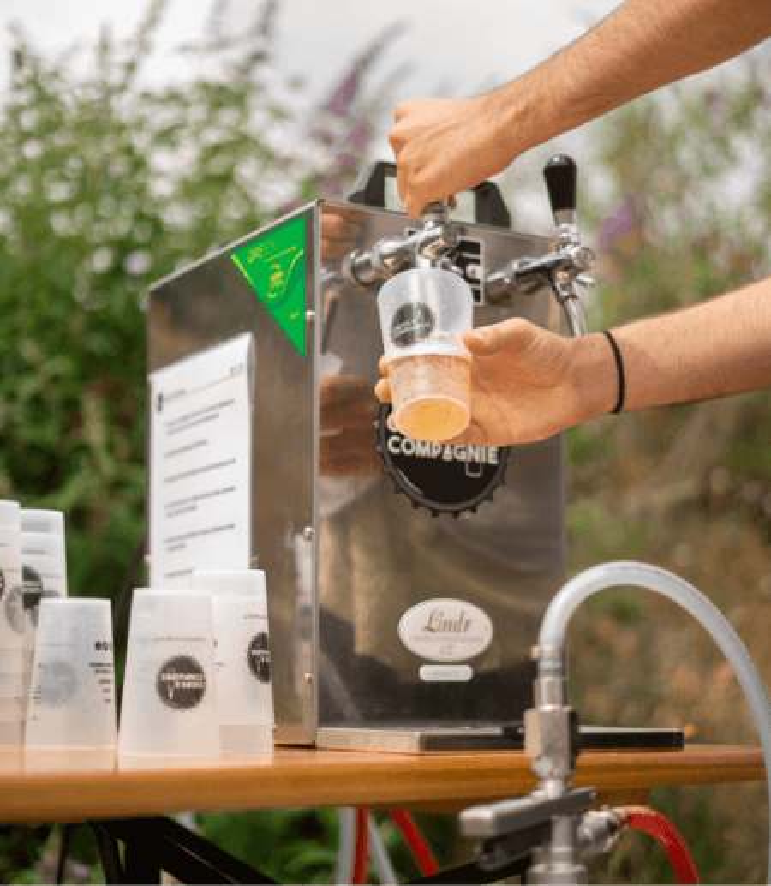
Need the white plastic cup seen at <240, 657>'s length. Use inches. 5.2 inches
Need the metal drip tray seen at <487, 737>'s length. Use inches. 10.3 inches
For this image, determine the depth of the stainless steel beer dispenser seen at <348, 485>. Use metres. 1.302 metres
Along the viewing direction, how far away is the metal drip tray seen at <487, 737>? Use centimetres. 115.6 centimetres
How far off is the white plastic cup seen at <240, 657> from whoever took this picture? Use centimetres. 117.0 centimetres
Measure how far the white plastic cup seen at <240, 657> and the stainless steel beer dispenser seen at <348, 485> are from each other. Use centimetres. 19.4 centimetres
